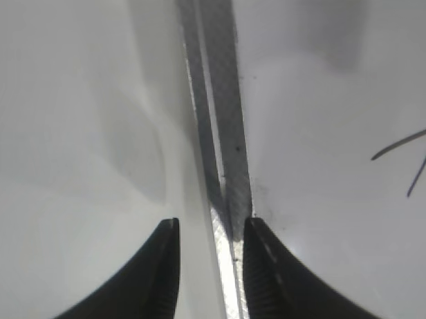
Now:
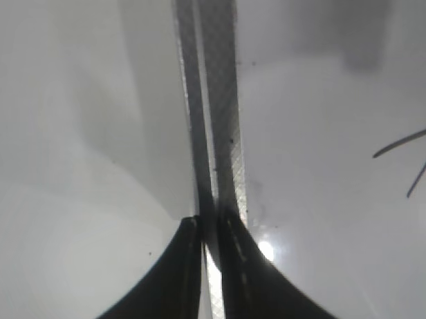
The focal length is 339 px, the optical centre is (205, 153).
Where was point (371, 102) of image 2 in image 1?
[373, 116]
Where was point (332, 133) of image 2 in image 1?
[337, 145]
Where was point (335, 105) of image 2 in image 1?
[339, 119]
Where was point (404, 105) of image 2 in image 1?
[404, 118]
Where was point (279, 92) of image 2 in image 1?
[286, 108]
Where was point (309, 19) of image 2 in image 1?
[311, 43]
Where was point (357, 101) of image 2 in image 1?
[359, 115]
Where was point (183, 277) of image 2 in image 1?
on the gripper
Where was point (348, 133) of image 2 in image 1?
[353, 145]
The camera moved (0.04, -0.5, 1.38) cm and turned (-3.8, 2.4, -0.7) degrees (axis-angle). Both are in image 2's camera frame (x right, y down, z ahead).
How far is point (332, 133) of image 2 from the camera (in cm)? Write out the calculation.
Match in image 1: (337, 145)
Lens distortion: small
Corrected for the turn = (337, 145) rotated by (3.8, -2.4, 0.7) degrees = (322, 124)
Shift in x = 322 - 332 = -10 px
Pixels from centre = 322 - 205 = 117 px
Depth = (focal length * move right - pixels from centre * move ahead) / shift = (339 * 0.04 - 117 * 1.38) / (-10) = (13.56 - 161.46) / (-10) = -147.9 / (-10) = 14.8 cm
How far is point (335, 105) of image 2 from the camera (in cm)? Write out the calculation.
Match in image 1: (339, 119)
Lens distortion: small
Corrected for the turn = (339, 119) rotated by (3.8, -2.4, 0.7) degrees = (324, 98)
Shift in x = 324 - 335 = -11 px
Pixels from centre = 324 - 205 = 119 px
Depth = (focal length * move right - pixels from centre * move ahead) / shift = (339 * 0.04 - 119 * 1.38) / (-11) = (13.56 - 164.22) / (-11) = -150.66 / (-11) = 13.7 cm
